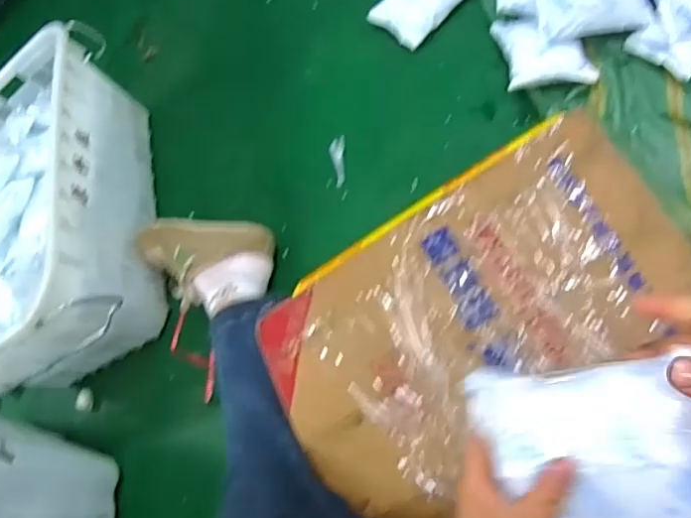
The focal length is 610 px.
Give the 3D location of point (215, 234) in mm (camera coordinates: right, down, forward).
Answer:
(-200, -38, 925)

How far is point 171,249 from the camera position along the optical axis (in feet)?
3.127

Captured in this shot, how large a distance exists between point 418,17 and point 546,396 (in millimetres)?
748

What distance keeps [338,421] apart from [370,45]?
675 mm

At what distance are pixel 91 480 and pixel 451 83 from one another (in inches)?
34.42

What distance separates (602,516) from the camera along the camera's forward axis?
322 mm

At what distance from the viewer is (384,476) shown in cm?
56.4

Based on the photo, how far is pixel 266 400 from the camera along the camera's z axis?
65.6 centimetres

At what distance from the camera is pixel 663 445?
0.309 m

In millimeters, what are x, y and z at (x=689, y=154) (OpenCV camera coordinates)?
(446, -144, 702)

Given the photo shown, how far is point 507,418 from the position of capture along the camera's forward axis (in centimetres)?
37.3

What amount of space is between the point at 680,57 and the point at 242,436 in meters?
0.731

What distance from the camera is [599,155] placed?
0.558 meters

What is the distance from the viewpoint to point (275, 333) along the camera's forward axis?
0.664 metres

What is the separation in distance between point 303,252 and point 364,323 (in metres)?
0.335

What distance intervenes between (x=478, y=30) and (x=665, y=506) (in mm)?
777

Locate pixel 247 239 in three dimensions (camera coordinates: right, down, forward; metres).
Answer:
(-0.148, -0.031, 0.920)

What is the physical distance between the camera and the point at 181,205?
110.7 cm
